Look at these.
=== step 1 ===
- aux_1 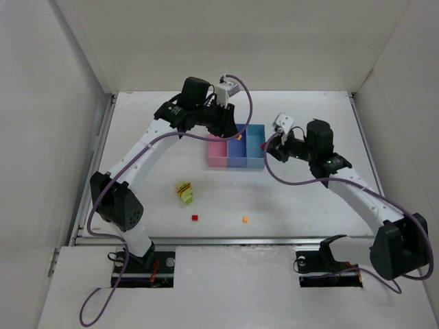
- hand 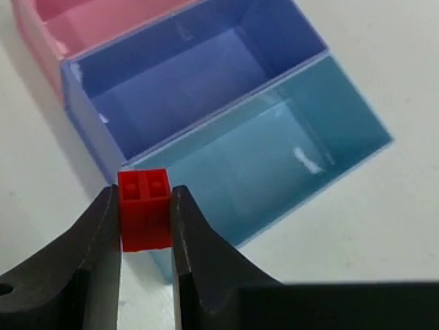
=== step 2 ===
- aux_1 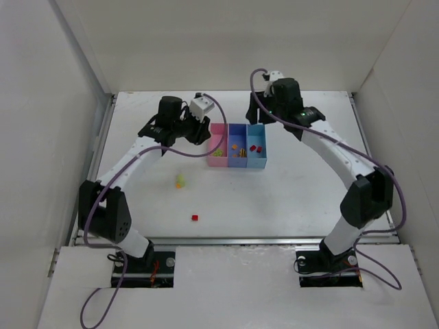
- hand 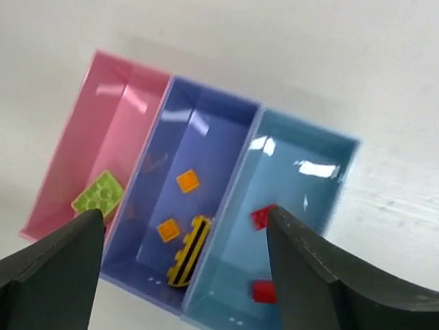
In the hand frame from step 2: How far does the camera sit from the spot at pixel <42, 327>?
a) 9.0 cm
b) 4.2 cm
a
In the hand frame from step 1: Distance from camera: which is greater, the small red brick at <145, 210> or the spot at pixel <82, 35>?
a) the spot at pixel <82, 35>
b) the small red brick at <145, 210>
a
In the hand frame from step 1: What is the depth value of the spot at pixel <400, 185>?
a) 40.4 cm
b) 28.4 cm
a
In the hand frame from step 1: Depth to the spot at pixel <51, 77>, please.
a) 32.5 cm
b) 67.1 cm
a
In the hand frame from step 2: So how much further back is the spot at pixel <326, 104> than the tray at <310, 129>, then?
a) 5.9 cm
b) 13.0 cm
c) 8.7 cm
a
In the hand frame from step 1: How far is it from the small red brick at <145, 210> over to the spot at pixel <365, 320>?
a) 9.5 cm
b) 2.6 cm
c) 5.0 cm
a
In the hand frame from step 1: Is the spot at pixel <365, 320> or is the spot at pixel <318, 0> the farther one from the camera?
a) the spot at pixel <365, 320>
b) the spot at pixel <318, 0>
b
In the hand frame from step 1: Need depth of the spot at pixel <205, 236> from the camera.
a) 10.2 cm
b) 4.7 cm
a
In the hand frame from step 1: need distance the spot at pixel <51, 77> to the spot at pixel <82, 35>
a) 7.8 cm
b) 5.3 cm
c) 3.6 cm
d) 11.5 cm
b
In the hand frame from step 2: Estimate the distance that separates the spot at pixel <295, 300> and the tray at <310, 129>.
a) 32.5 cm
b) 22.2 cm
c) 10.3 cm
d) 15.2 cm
b
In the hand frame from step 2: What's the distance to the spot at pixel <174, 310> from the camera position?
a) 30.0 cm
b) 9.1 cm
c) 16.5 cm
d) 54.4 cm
a
